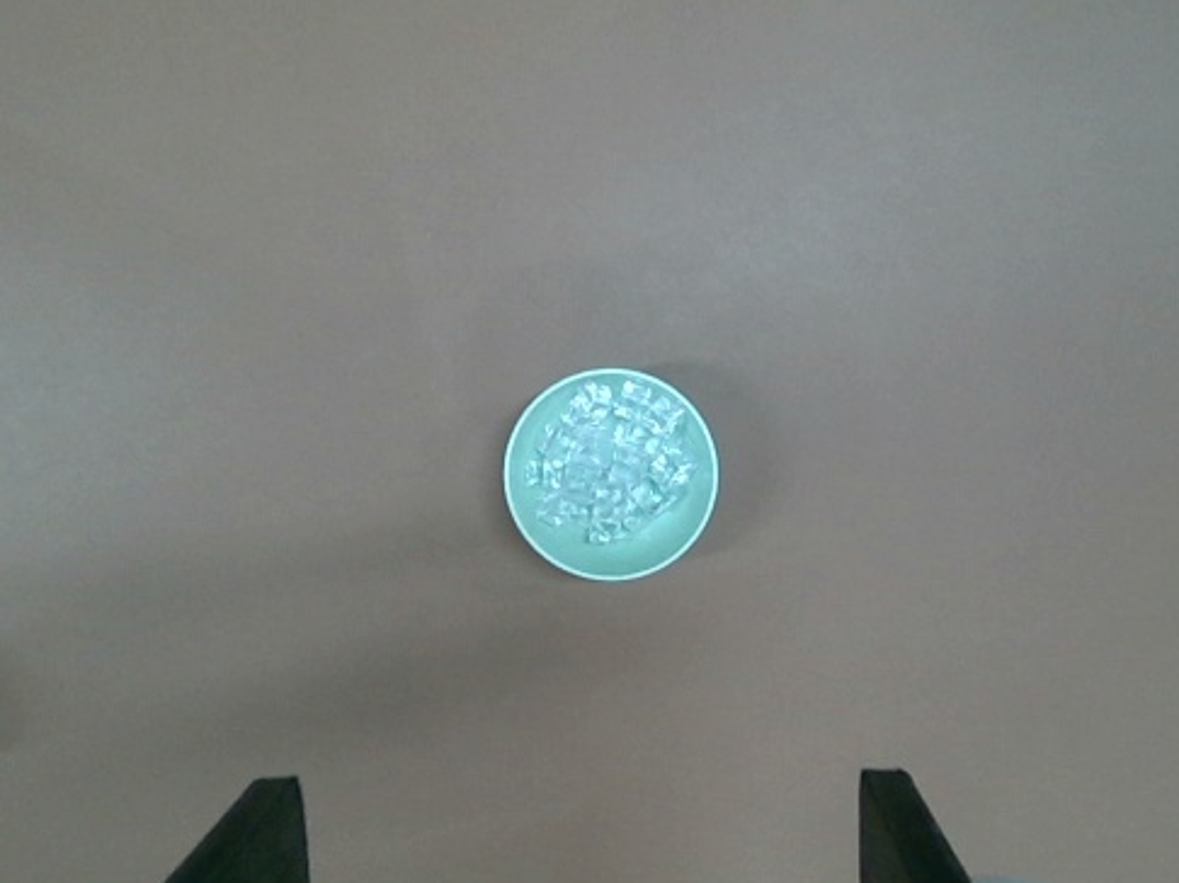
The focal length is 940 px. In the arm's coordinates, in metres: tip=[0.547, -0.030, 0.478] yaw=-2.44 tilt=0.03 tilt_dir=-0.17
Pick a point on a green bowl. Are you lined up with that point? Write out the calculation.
Green bowl: pixel (675, 530)
Spot straight below the gripper: (637, 475)
Offset right in the image ~ 0.025 m
Offset up in the image ~ -0.036 m
Image right, in the arm's axes = (cos(yaw), sin(yaw)) = (cos(-2.44), sin(-2.44)) = (-0.764, -0.645)
Image up, in the arm's axes = (-sin(yaw), cos(yaw)) = (0.645, -0.764)
Move = offset right * image right + offset up * image up = 0.025 * (-0.764, -0.645) + (-0.036) * (0.645, -0.764) = (-0.042, 0.011) m
Goal = tip + move = (0.547, -0.030) + (-0.042, 0.011) = (0.505, -0.019) m
Length of the move = sqrt((-0.042)**2 + 0.011**2) = 0.043 m
Lined up (within 0.02 m)? 0.043 >= 0.02, so no
